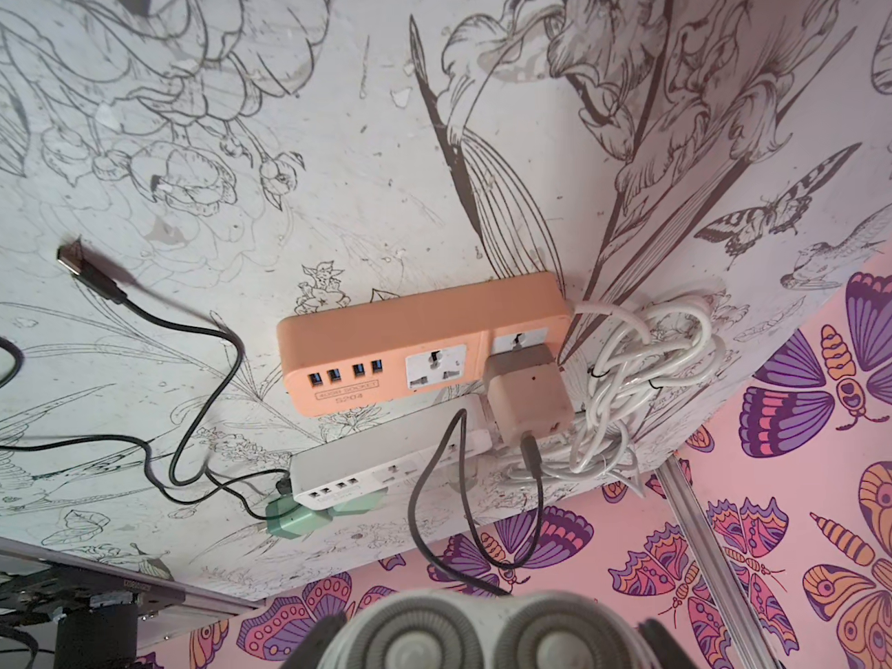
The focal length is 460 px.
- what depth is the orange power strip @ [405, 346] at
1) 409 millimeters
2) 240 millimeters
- 2
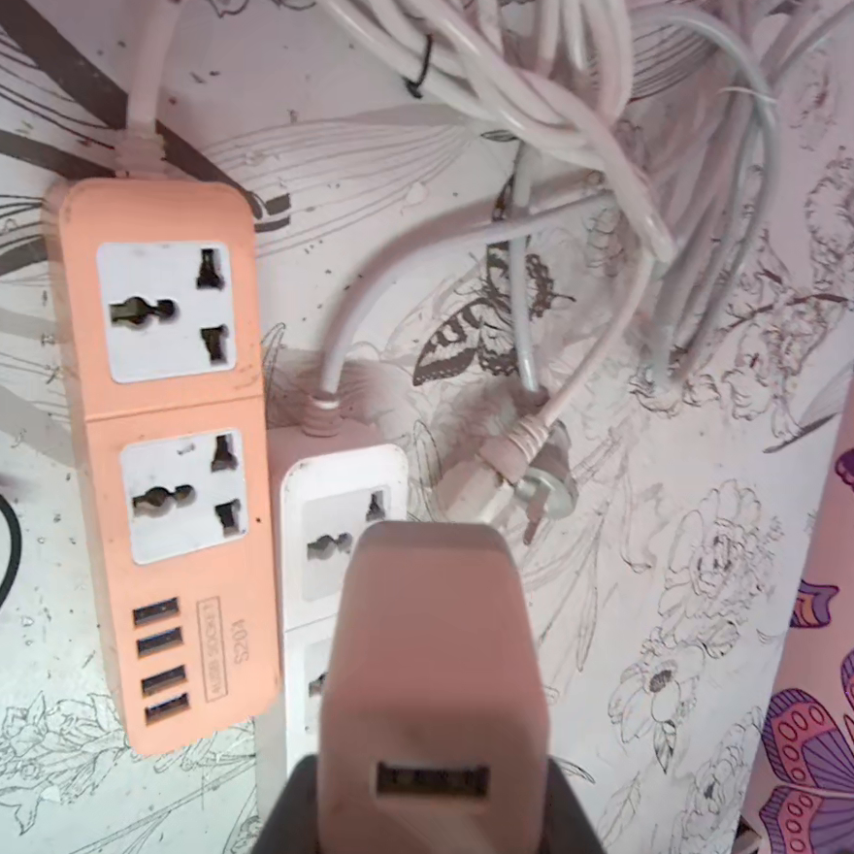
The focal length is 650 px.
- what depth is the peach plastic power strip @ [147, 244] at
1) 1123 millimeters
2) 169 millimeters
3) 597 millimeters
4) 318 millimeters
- 2
